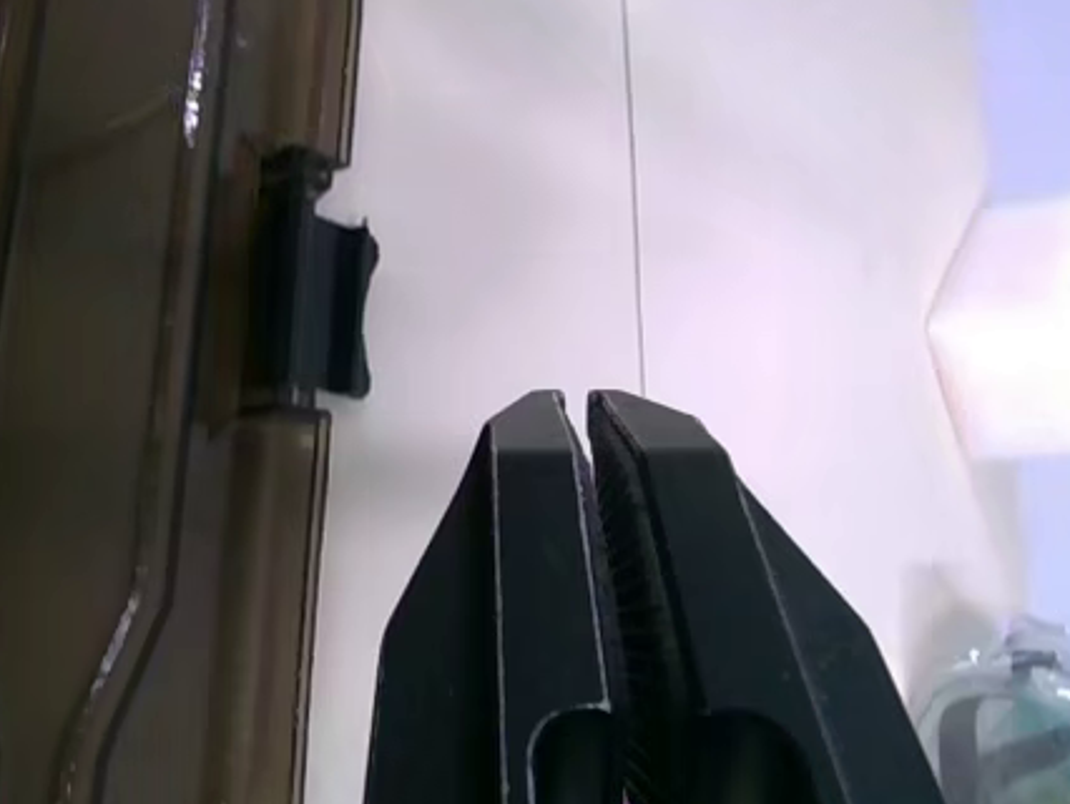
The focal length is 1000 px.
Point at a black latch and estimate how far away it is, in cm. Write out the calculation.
Pixel: (312, 262)
Endpoints: (308, 402), (321, 156)
Size in pixels = sqrt((321 - 308)^2 + (402 - 156)^2) = 246 px
Physical size: about 4.8 cm
Distance = focal length * physical size / size in pixels = 1000 * 4.8 / 246 = 19.5 cm
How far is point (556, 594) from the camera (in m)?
0.065
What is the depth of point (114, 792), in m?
0.151
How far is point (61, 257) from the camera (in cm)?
15.7
